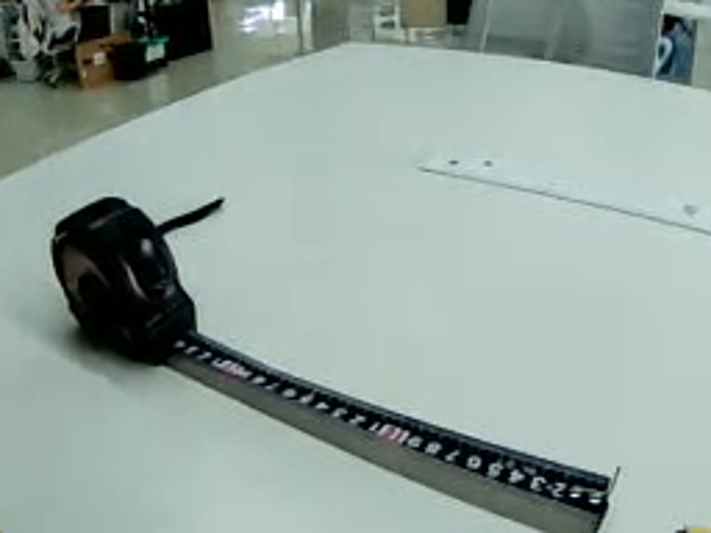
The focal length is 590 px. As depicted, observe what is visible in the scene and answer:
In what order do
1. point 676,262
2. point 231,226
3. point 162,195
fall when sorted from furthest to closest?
point 162,195
point 231,226
point 676,262

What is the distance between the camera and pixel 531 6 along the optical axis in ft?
3.775

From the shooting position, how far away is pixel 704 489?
0.226m

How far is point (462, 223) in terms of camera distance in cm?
45.6

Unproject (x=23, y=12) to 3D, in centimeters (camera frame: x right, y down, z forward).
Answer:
(-315.1, -242.2, 457.9)

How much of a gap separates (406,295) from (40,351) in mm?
239

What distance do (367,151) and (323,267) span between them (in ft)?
0.752

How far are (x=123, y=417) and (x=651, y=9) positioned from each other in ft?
3.897

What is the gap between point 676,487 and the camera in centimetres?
23.0

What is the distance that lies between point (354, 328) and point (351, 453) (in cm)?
9.7

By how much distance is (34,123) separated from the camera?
368.7cm

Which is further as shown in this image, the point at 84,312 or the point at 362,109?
the point at 362,109

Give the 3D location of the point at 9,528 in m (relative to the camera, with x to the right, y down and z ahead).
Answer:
(-0.160, 0.122, 0.219)

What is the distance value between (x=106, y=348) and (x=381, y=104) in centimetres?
52.6

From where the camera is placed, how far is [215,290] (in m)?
0.387

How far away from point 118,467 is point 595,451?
0.753 ft

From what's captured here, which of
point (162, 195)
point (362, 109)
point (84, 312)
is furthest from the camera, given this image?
point (362, 109)

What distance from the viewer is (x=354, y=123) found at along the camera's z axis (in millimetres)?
684

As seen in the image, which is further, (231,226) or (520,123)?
(520,123)

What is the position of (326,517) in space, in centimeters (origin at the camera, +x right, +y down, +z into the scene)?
(-1.2, 10.7, 23.3)

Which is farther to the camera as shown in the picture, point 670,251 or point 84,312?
point 670,251

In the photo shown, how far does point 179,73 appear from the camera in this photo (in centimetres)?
448.9

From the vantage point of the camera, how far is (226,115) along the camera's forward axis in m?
0.739
